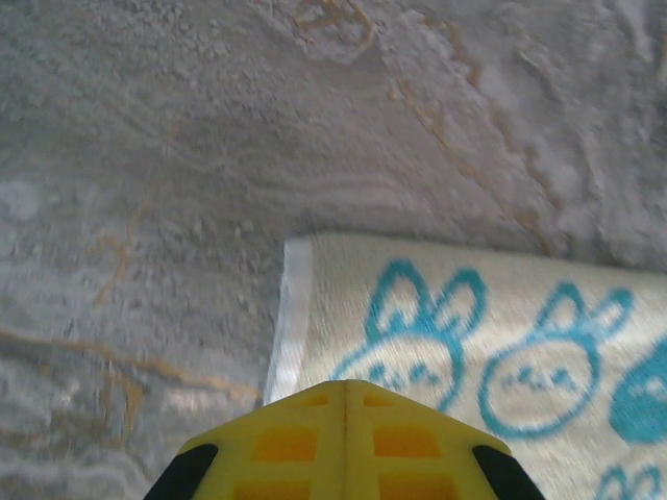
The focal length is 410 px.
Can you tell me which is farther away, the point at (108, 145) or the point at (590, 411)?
The point at (590, 411).

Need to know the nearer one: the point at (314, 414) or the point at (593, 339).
The point at (314, 414).

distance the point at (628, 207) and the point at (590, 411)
3.2 inches.

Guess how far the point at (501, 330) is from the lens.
5.6 inches.

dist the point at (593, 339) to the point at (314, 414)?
5.0 inches.

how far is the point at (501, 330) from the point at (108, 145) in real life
5.3 inches.

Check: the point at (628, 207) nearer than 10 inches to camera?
Yes.

